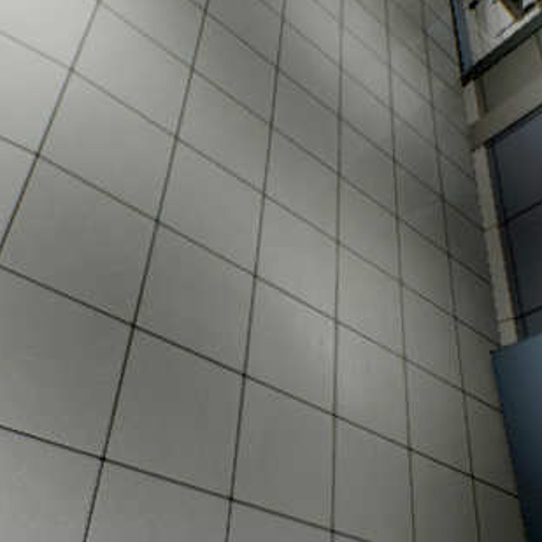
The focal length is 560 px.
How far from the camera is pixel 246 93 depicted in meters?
3.13

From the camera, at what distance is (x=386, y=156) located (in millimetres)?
3880

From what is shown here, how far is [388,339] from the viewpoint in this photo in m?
2.96

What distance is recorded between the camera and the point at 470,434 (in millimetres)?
3067

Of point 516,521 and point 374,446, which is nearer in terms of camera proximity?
point 374,446

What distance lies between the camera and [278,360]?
7.75 feet

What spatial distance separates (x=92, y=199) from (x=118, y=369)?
68 cm

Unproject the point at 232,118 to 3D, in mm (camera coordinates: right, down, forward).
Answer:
(-206, -733, 2948)

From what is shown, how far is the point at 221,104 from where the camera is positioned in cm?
294

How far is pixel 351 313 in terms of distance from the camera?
2859mm

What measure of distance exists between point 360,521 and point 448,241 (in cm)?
223

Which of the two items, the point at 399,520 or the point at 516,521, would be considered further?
the point at 516,521

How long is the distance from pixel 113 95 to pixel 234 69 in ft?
2.95

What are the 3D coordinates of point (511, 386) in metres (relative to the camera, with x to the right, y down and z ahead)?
(1.39, 0.70, 3.34)

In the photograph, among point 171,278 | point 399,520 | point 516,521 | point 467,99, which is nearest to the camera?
point 171,278

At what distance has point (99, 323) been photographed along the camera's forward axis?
188cm

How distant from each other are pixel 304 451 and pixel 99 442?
2.92ft

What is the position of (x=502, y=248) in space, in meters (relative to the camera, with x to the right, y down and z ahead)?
(1.61, -0.12, 4.19)

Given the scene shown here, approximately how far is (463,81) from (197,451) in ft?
15.2

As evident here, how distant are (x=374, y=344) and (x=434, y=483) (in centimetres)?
73

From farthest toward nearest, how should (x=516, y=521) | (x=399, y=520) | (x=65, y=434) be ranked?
(x=516, y=521) > (x=399, y=520) > (x=65, y=434)

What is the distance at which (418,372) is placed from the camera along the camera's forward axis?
3004 millimetres

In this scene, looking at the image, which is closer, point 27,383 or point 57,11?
point 27,383
